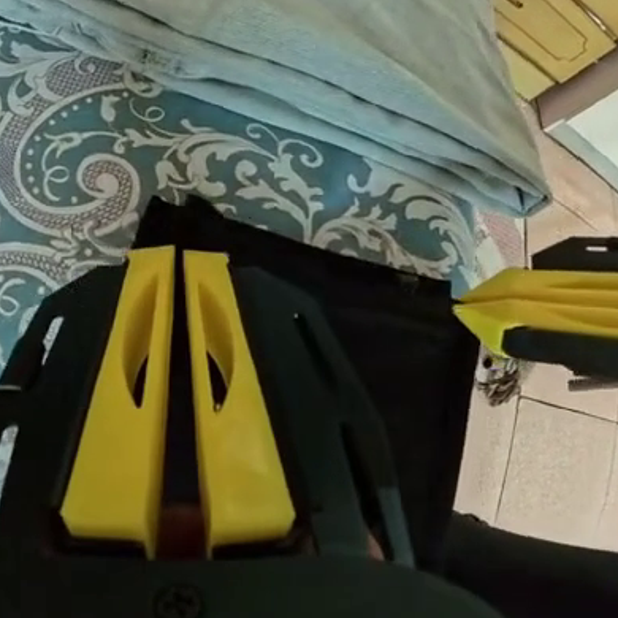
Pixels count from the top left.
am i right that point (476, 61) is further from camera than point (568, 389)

no

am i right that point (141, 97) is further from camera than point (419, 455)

no

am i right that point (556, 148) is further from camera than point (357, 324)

yes

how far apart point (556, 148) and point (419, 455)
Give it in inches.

75.9in

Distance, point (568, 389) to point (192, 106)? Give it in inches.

64.8in

